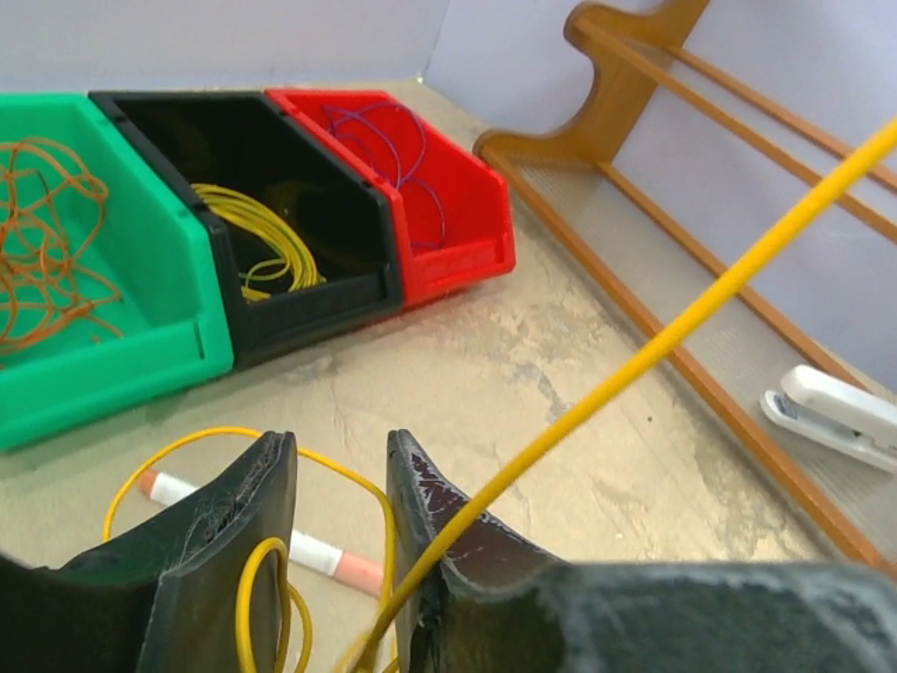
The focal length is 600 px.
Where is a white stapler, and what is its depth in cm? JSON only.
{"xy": [847, 417], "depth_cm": 39.8}
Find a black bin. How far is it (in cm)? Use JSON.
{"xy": [328, 300], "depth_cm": 33.5}
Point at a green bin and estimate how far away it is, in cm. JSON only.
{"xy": [132, 351], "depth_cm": 26.2}
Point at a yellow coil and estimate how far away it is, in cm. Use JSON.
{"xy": [261, 236], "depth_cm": 42.1}
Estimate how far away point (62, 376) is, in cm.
24.2
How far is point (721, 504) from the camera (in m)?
0.37
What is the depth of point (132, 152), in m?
0.31
